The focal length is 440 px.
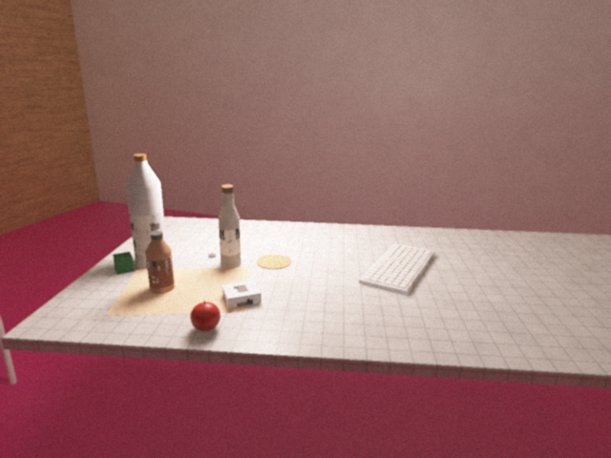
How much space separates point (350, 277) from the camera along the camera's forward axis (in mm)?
1193

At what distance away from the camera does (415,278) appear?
1.163 meters

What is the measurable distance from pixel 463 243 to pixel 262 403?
105.1 centimetres

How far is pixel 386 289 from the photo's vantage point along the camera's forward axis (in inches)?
44.10

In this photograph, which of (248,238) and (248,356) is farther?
(248,238)

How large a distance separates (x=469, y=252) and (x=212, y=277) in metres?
0.791

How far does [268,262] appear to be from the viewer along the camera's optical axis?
4.149 ft

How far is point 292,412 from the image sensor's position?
5.848 feet

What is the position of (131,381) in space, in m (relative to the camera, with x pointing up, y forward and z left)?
(-0.677, 1.948, 0.775)

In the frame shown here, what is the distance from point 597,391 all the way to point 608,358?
1348 millimetres

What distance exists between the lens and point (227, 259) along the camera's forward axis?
4.009ft

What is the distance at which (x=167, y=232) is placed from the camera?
150.3 cm

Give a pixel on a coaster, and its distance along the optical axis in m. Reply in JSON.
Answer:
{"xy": [274, 261], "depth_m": 1.272}

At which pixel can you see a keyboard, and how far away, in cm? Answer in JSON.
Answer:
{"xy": [398, 269], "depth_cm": 120.4}

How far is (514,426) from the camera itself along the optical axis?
5.669 ft

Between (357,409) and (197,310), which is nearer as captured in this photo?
(197,310)

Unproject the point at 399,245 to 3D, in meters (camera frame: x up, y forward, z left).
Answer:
(-0.052, 1.372, -0.295)

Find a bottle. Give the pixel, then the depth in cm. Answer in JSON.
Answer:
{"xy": [229, 231], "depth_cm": 119.5}

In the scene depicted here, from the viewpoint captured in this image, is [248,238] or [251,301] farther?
[248,238]

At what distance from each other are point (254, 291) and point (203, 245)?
16.20 inches
